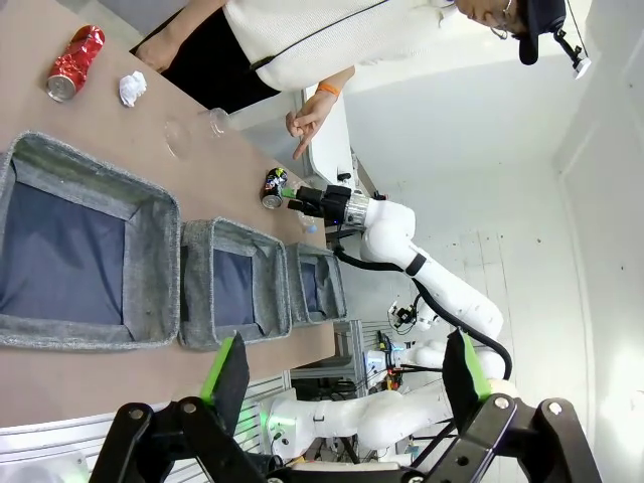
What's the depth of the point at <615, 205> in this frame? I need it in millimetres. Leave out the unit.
2080
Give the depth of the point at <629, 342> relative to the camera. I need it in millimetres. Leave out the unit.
1980
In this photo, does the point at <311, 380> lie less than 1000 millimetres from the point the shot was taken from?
No.
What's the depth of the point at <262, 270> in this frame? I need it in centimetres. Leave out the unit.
84.4
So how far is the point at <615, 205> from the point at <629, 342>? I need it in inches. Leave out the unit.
40.7
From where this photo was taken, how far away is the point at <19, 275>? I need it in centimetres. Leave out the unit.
32.3
